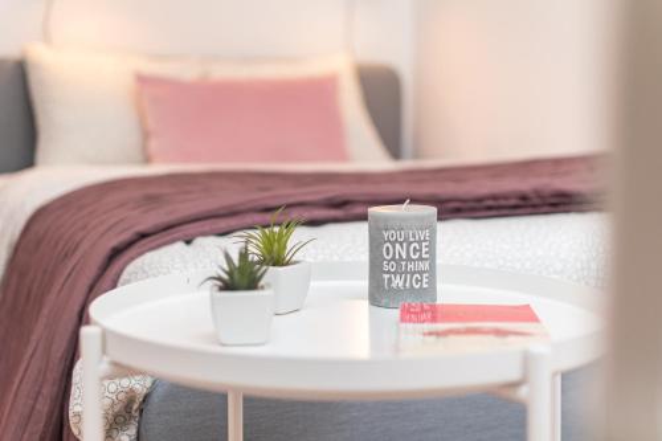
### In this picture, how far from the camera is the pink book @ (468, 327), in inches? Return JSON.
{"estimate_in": 60}

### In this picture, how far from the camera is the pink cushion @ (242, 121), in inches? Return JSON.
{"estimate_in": 140}

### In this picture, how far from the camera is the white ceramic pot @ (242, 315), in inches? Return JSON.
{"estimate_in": 58}

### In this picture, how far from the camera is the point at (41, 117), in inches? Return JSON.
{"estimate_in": 139}

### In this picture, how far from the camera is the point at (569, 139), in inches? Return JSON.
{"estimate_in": 147}

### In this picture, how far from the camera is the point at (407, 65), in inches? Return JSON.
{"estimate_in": 174}

